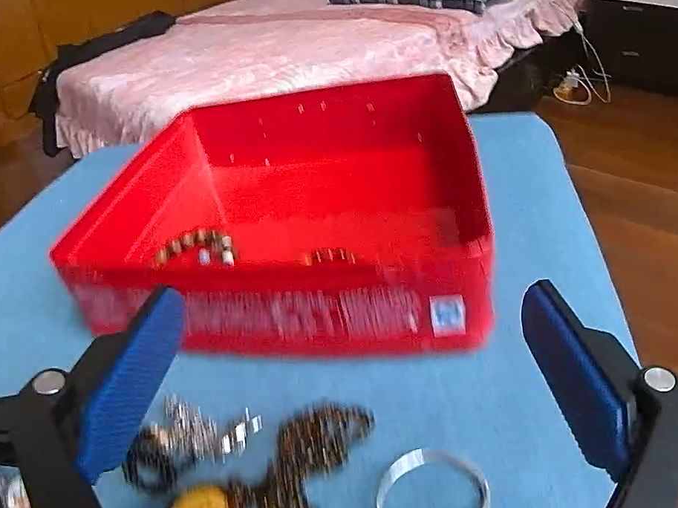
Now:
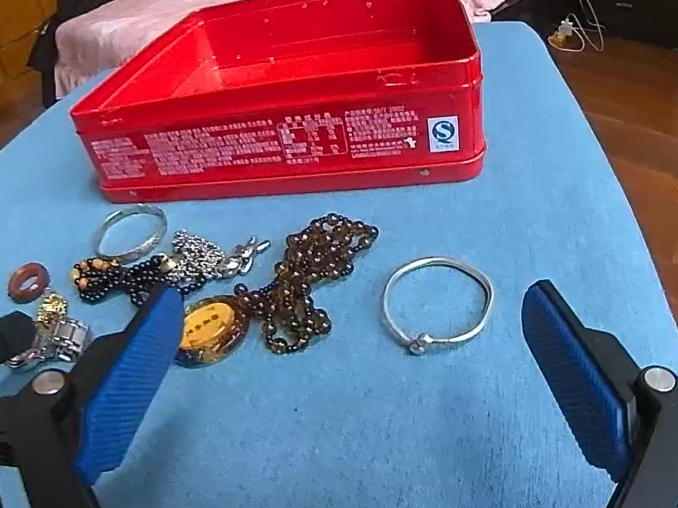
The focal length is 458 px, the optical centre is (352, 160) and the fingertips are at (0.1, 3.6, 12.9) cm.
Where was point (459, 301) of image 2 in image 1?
[454, 502]
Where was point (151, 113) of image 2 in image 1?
[134, 276]
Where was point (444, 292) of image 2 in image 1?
[439, 491]
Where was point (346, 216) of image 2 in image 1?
[341, 400]
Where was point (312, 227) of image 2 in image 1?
[305, 414]
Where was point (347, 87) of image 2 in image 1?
[343, 272]
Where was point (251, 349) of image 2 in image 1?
out of view
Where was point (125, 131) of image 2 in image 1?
[107, 285]
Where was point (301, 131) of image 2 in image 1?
[293, 308]
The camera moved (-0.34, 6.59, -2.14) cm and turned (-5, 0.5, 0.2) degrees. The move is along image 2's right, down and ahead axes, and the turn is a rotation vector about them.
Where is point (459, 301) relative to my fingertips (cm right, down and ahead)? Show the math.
Match in image 1: (454, 502)
Lens distortion: too large to triangulate
Depth by eye ≈ 17.5 cm
Right of the camera ≈ 4.3 cm
Down from the camera ≈ 5.7 cm
Offset = (right, down, depth) - fingertips = (4.3, 5.7, 17.5) - (0.1, 3.6, 12.9) = (4.2, 2.1, 4.6) cm
Would closing now pinch that exact spot? no
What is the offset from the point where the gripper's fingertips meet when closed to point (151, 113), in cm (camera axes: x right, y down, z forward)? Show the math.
Match in image 1: (134, 276)
Lens distortion: too large to triangulate
Depth by eye ≈ 23.2 cm
Right of the camera ≈ -11.0 cm
Down from the camera ≈ -2.6 cm
Offset = (right, down, depth) - fingertips = (-11.0, -2.6, 23.2) - (0.1, 3.6, 12.9) = (-11.1, -6.2, 10.3) cm
Would closing now pinch that exact spot? no
